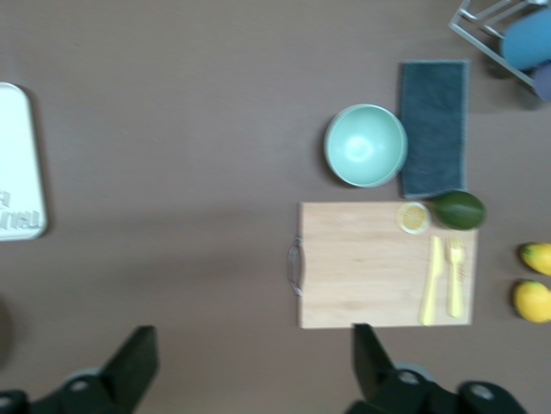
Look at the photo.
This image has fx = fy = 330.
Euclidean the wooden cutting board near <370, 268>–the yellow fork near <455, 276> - 16.5 centimeters.
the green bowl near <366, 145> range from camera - 58.7 centimeters.
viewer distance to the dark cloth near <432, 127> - 59.4 centimeters.
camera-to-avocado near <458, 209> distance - 55.1 centimeters.
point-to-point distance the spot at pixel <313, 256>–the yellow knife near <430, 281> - 22.9 centimeters.
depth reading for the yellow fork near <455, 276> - 62.4 centimeters.
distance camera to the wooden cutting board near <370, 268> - 61.6 centimeters.
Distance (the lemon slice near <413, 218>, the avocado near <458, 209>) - 7.8 centimeters.
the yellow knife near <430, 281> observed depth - 62.2 centimeters.
